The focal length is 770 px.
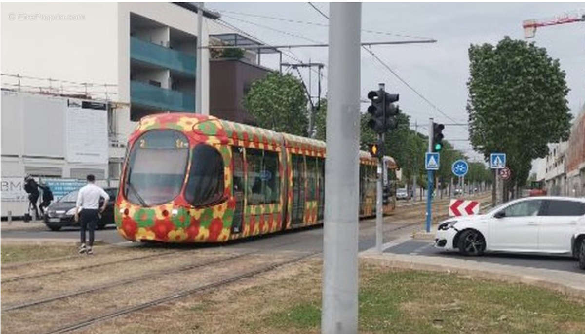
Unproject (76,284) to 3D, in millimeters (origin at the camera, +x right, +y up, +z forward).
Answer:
(-3273, -1787, 11727)

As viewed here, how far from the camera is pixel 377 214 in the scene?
1728 centimetres

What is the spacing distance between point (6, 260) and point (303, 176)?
10.9 m

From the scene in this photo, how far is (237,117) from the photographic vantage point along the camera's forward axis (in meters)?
58.3

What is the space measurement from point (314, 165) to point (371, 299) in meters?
15.3

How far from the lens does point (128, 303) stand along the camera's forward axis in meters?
10.0

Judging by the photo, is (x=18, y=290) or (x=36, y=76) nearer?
(x=18, y=290)

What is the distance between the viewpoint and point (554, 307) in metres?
9.71

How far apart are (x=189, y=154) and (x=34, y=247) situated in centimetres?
432

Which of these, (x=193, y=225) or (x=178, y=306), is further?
(x=193, y=225)

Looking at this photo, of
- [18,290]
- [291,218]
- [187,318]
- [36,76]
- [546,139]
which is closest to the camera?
[187,318]

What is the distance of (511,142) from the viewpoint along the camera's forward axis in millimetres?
33906

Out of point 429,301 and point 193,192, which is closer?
point 429,301

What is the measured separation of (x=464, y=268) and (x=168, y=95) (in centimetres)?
3833

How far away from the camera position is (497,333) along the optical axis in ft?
26.5

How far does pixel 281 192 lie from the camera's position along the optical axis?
22.3 m

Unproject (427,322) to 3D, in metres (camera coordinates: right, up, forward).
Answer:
(1.50, -1.73, 8.62)

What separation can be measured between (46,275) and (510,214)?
1043cm

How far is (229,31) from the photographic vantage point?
62469 mm

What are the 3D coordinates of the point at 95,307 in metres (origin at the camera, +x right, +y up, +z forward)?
(-2.46, -1.76, 9.66)

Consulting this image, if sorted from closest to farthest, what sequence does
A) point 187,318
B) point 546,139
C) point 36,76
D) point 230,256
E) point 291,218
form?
point 187,318 → point 230,256 → point 291,218 → point 546,139 → point 36,76

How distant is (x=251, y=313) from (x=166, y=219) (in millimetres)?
8537

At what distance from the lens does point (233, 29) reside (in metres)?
61.4
